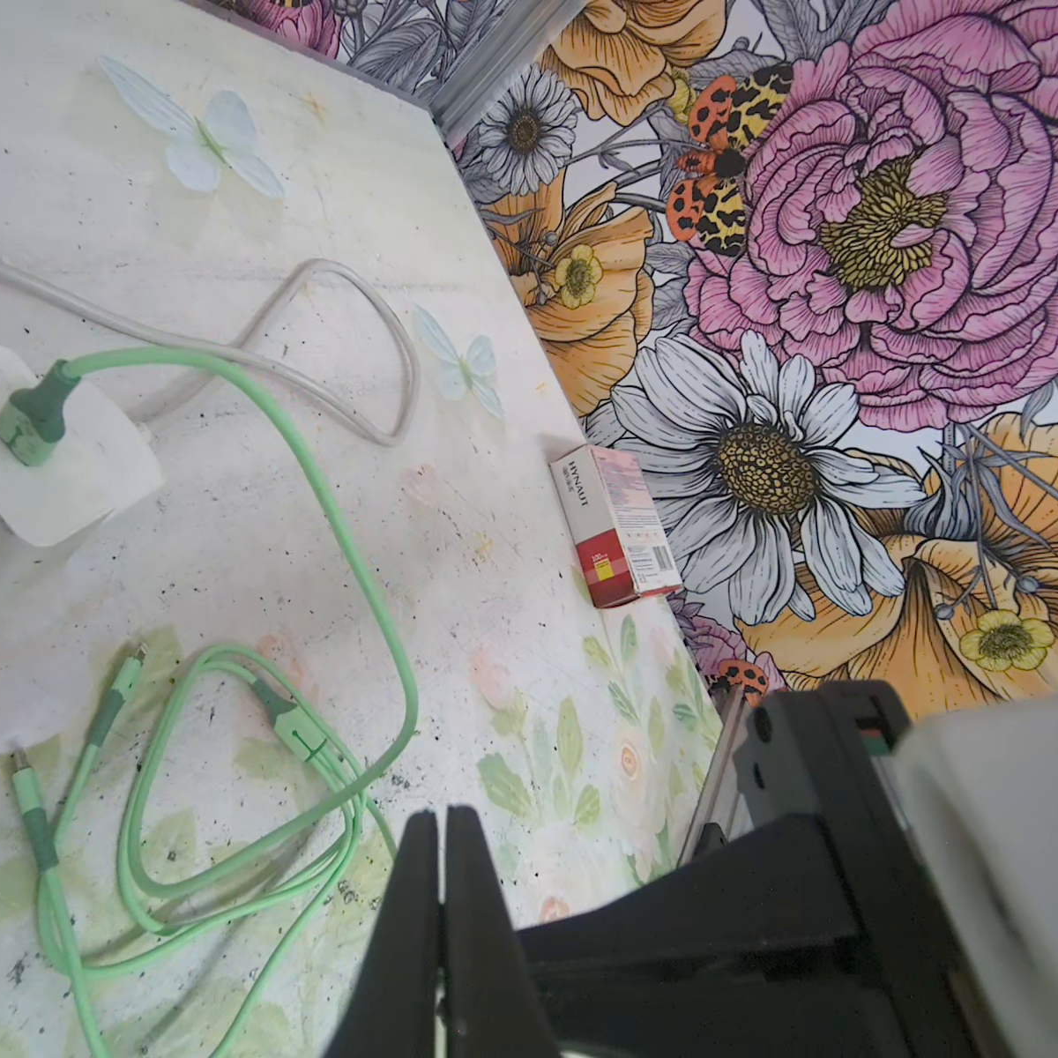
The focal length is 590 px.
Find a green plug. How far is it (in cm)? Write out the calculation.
Location: (34, 413)
Edge pixels: (12, 451), (66, 372)
Apparent size = sqrt((66 - 12)^2 + (451 - 372)^2) = 96 px
True size ≈ 2.5 cm
Depth = focal length * true size / apparent size = 590 * 2.5 / 96 = 15.4 cm
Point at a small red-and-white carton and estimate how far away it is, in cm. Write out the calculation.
Location: (616, 531)
Edge pixels: (588, 446), (639, 597)
Apparent size = sqrt((639 - 588)^2 + (597 - 446)^2) = 159 px
True size ≈ 13.2 cm
Depth = focal length * true size / apparent size = 590 * 13.2 / 159 = 49.0 cm
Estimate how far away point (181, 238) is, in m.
0.342
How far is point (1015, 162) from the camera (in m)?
0.480
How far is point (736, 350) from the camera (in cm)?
63.1
